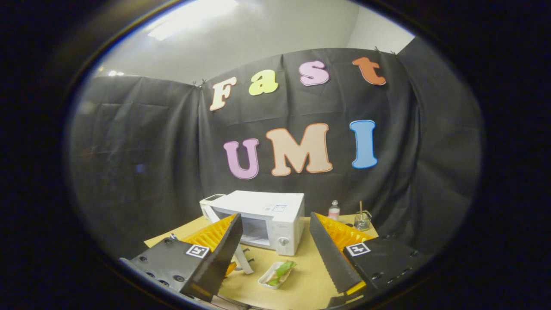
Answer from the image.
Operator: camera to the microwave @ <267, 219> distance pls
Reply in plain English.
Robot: I'd say 463 mm.
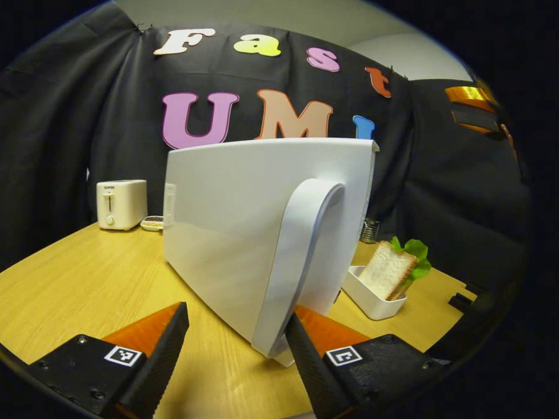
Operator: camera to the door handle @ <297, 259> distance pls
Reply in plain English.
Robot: I'd say 110 mm.
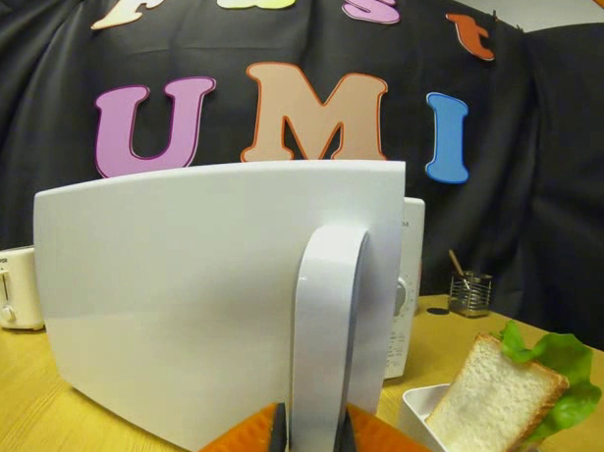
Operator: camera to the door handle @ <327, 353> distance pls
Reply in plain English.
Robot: I'd say 97 mm.
